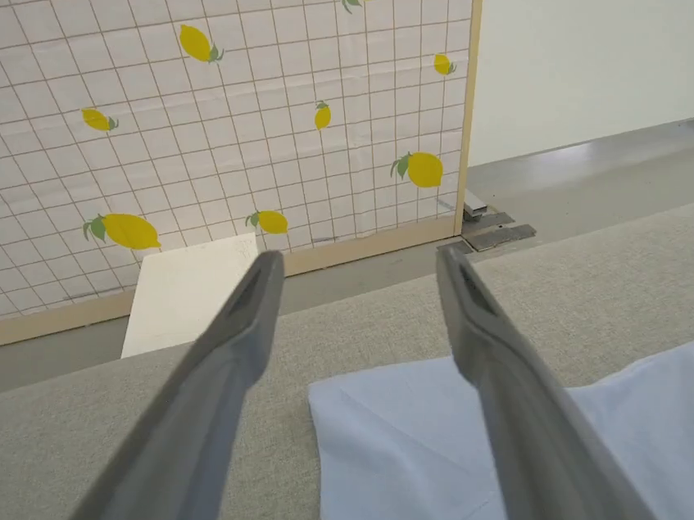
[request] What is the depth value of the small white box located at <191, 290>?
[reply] 706 millimeters
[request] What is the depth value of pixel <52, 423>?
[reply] 288 millimeters
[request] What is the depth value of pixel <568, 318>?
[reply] 312 millimeters
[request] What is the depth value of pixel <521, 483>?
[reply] 63 millimeters
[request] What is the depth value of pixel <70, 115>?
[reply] 595 millimeters
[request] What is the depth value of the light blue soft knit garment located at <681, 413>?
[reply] 242 millimeters
